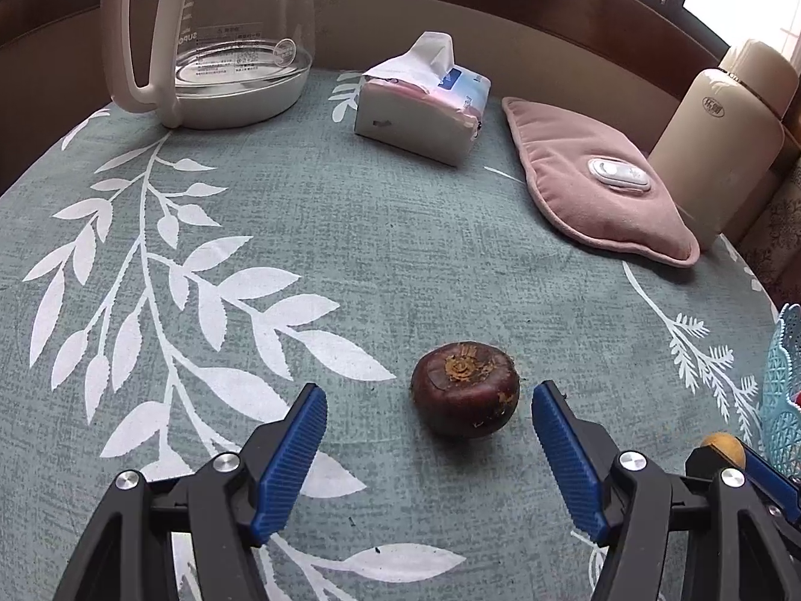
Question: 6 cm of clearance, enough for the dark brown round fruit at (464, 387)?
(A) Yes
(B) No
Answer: A

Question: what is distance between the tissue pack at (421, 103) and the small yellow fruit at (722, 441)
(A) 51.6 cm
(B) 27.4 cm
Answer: B

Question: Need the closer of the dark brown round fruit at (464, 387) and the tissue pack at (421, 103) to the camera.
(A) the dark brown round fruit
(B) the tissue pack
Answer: A

